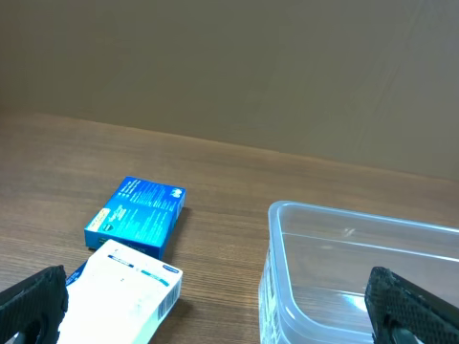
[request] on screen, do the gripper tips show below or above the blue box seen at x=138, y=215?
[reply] The gripper tips appear below the blue box seen at x=138, y=215 in the frame.
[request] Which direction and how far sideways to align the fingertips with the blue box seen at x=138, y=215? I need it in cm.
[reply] Close to 9.1cm to the left.
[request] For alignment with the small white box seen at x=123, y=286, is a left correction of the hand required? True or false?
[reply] true
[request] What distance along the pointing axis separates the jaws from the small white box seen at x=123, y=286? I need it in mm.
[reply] 110mm in the pointing direction.
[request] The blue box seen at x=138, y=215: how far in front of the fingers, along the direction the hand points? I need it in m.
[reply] 0.221m ahead.
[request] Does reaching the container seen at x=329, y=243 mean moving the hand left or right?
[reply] My answer: right.
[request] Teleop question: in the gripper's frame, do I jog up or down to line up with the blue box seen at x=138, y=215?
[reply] To aim directly at the blue box seen at x=138, y=215, the end effector must shift, in its own frame, down.
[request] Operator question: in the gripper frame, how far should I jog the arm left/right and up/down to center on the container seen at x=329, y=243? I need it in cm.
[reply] The gripper should go 10.6cm to the right and 12.0cm down.
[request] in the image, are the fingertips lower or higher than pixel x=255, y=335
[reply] The fingertips are higher in the image.
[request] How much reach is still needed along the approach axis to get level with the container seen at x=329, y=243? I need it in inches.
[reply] About 6.6in.
